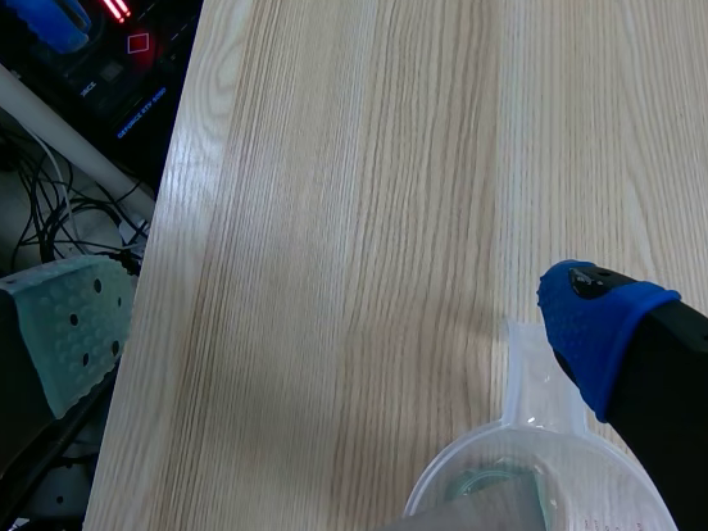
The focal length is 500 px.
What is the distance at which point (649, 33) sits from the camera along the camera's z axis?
1.047 ft

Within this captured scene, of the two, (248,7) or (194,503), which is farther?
(248,7)

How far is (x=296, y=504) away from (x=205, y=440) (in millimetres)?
60

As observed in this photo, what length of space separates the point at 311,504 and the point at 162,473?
0.082 meters

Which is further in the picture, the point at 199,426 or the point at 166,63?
the point at 166,63

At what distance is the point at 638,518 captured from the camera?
17.3 centimetres

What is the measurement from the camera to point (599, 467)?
178 mm

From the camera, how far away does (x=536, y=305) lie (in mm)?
277

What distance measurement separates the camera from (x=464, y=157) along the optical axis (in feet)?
1.007

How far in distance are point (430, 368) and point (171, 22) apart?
982mm

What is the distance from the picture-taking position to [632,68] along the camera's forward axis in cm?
31.3

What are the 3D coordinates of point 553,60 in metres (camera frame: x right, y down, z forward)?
(0.131, -0.134, 0.320)

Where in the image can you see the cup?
[530, 454]

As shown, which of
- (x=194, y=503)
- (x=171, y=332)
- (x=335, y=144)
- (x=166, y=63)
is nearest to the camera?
(x=194, y=503)

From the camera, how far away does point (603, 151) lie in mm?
299

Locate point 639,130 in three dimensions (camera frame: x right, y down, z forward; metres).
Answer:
(0.178, -0.084, 0.300)

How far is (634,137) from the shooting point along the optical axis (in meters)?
0.299

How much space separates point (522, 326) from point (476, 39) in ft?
0.637
